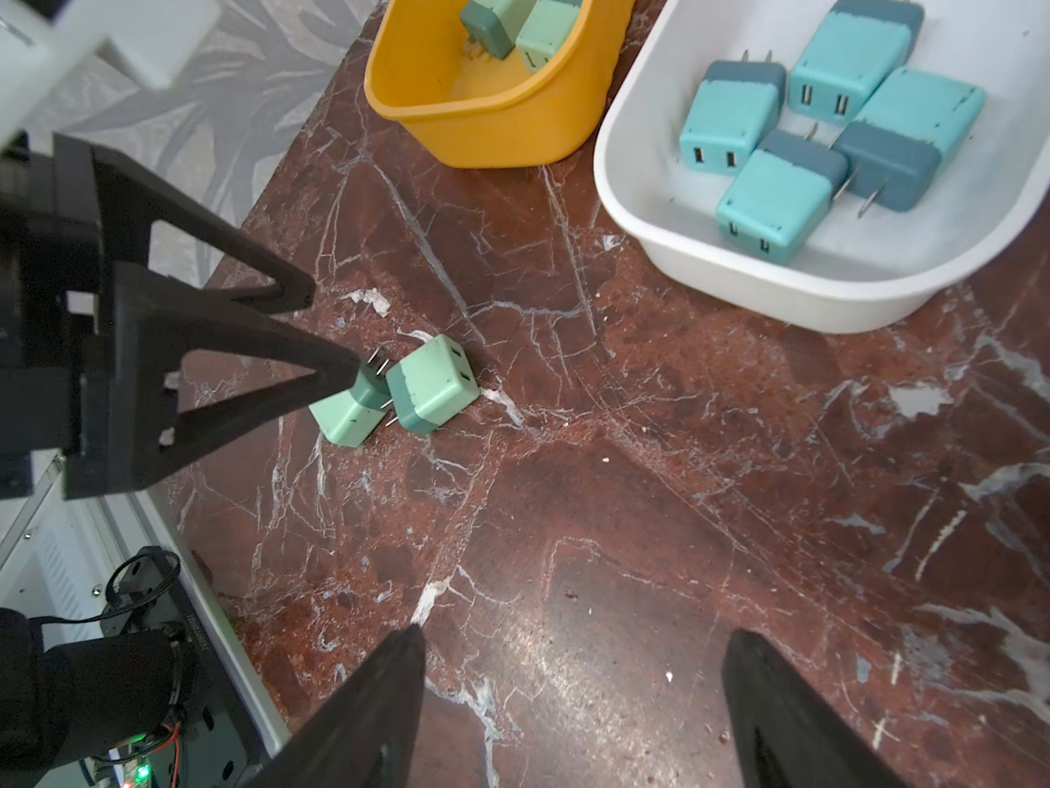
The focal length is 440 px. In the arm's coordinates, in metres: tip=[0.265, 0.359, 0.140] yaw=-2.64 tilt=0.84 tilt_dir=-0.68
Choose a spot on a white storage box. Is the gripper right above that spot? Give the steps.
White storage box: at (1034, 50)
Where the gripper would land: (681, 592)
Offset right in the picture ≈ 0.175 m
Offset up in the picture ≈ 0.223 m
Picture right, in the arm's axes = (cos(yaw), sin(yaw)) = (cos(-2.64), sin(-2.64)) = (-0.877, -0.481)
Picture up, in the arm's axes = (-sin(yaw), cos(yaw)) = (0.481, -0.877)
Move = offset right × picture right + offset up × picture up = 0.175 × (-0.877, -0.481) + 0.223 × (0.481, -0.877) = (-0.046, -0.280) m
Target = tip + move = (0.265, 0.359) + (-0.046, -0.280) = (0.219, 0.079) m
Length of the move = √((-0.046)² + (-0.280)²) = 0.284 m
Lined up (within 0.02 m)? 0.284 ≥ 0.02, so no
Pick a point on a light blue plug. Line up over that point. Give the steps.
Light blue plug: at (776, 203)
Where the gripper would land: (681, 592)
Offset right in the picture ≈ 0.059 m
Offset up in the picture ≈ 0.162 m
Picture right, in the arm's axes = (cos(yaw), sin(yaw)) = (cos(-2.64), sin(-2.64)) = (-0.877, -0.481)
Picture up, in the arm's axes = (-sin(yaw), cos(yaw)) = (0.481, -0.877)
Move = offset right × picture right + offset up × picture up = 0.059 × (-0.877, -0.481) + 0.162 × (0.481, -0.877) = (0.026, -0.170) m
Target = tip + move = (0.265, 0.359) + (0.026, -0.170) = (0.291, 0.189) m
Length of the move = √(0.026² + (-0.170)²) = 0.172 m
Lined up to begin with (within 0.02 m)? 0.172 ≥ 0.02, so no
